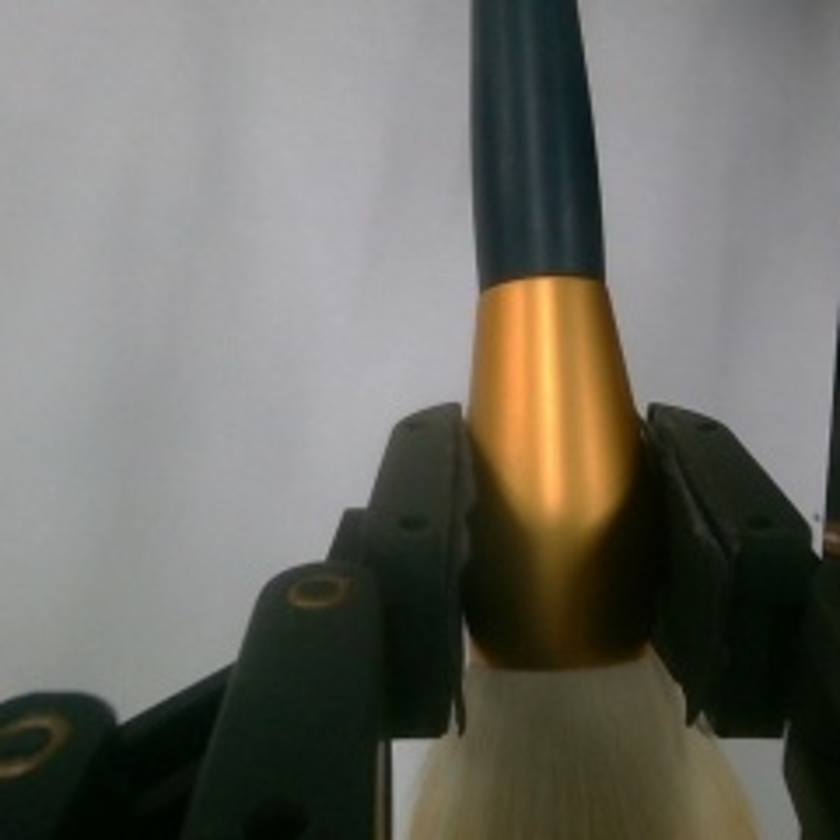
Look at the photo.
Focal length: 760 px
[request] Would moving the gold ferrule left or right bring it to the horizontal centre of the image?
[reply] left
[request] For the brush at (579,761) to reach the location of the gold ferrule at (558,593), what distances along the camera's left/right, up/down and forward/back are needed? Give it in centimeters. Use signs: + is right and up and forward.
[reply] (-0.1, +1.5, +0.7)
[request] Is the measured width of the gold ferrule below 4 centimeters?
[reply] yes
